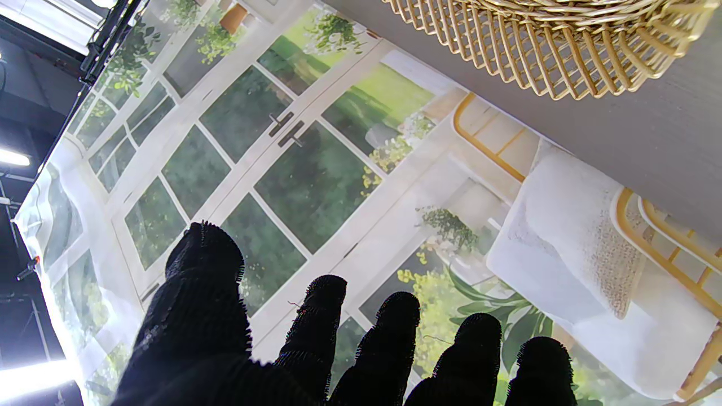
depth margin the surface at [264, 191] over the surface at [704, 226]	315 mm
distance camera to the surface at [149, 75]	917 mm
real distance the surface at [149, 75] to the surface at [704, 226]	1245 mm
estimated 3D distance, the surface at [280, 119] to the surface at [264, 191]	167 mm
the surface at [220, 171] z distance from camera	731 mm
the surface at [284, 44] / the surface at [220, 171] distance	340 mm
